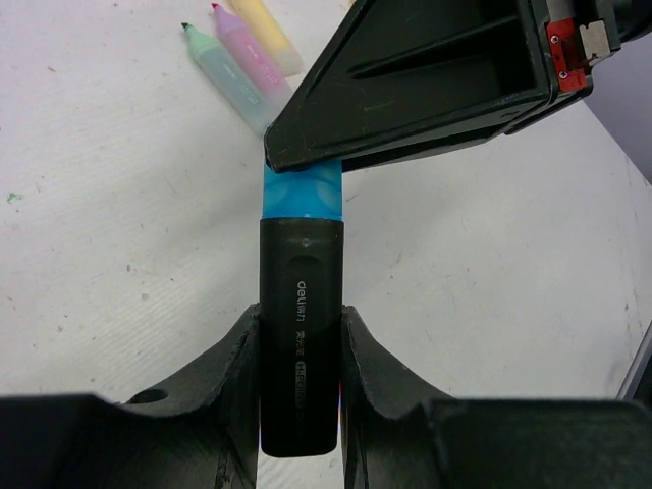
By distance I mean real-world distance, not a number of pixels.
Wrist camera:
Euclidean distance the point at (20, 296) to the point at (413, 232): 25 centimetres
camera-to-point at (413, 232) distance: 31 centimetres
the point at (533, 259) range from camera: 36 centimetres
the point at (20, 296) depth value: 20 centimetres
